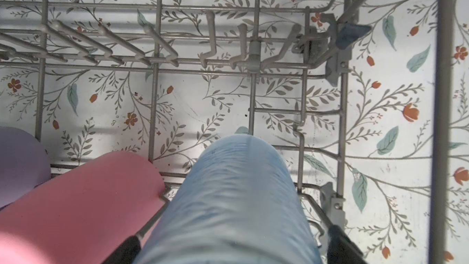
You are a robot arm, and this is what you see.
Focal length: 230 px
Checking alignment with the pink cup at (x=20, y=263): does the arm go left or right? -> left
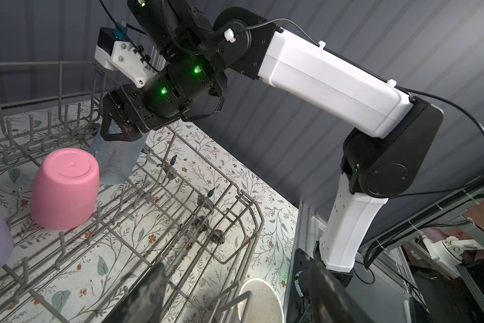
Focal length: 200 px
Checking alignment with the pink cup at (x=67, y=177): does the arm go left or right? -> left
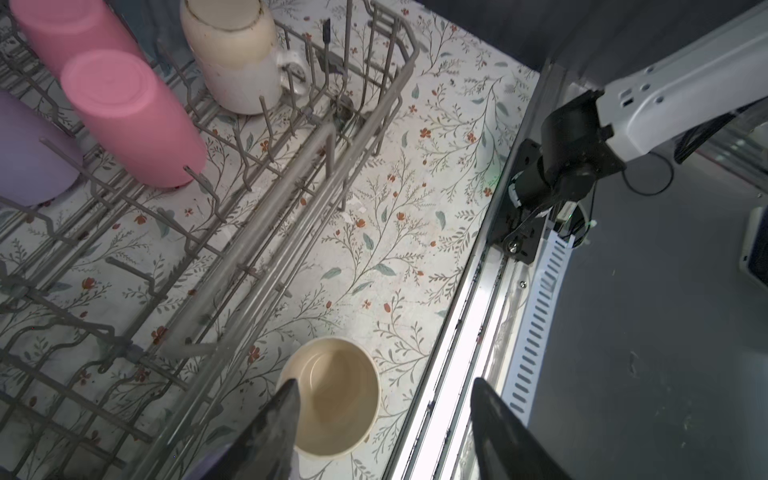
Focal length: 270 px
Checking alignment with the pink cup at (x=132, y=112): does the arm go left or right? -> left
